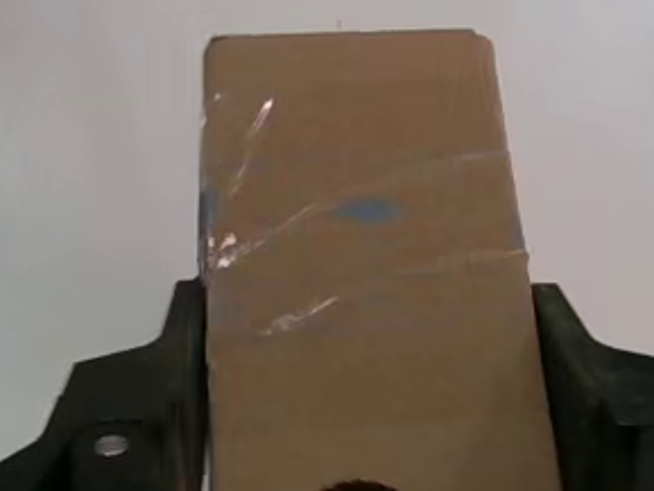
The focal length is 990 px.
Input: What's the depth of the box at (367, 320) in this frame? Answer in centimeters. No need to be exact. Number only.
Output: 15
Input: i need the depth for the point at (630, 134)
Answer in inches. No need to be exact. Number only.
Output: 17
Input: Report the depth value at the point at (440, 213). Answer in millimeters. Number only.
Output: 157
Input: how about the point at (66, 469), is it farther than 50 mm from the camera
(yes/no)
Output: Yes.
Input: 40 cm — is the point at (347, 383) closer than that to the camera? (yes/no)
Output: Yes.
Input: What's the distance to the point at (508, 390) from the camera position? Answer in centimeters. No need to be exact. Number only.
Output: 14
